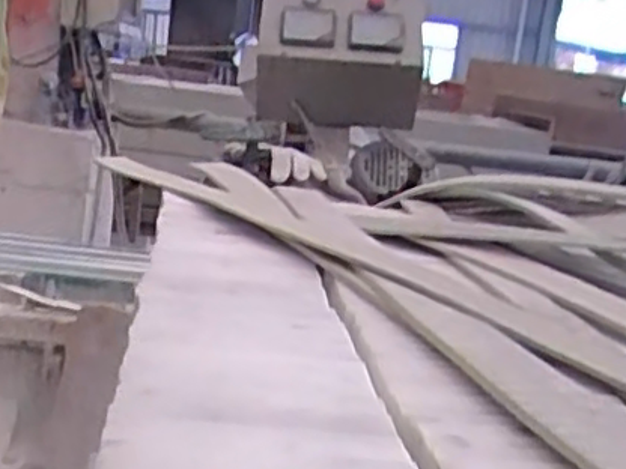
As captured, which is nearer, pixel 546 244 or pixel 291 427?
pixel 291 427

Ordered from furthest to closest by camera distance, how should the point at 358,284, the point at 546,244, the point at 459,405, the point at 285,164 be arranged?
the point at 285,164 → the point at 546,244 → the point at 358,284 → the point at 459,405

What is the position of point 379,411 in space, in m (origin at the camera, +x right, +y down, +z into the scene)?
(0.025, 0.067, 0.336)

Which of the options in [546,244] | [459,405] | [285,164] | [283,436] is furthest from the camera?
[285,164]

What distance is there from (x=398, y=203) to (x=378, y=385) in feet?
1.349

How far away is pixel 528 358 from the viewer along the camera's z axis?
1.254 ft

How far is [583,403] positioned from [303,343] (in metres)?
0.130

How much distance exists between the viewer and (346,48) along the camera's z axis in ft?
4.388

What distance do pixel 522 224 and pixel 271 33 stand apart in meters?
0.764

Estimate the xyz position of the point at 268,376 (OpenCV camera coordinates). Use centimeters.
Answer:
(-1.8, 5.8, 36.1)

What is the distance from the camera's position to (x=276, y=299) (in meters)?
0.476

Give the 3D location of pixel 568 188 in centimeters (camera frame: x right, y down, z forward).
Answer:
(20.9, -3.7, 74.2)

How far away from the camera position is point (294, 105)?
1385 mm

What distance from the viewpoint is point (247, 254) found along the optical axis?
0.563 m

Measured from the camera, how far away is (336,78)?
4.467 feet

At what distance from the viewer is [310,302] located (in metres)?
0.482

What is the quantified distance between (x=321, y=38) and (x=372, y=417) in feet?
3.589

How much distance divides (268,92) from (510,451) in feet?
3.601

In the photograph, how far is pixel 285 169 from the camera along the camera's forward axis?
1306mm

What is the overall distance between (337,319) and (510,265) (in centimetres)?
19.6

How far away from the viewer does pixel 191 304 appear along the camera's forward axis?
17.42 inches

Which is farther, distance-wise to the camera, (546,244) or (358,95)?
(358,95)

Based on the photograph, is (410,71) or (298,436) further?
(410,71)
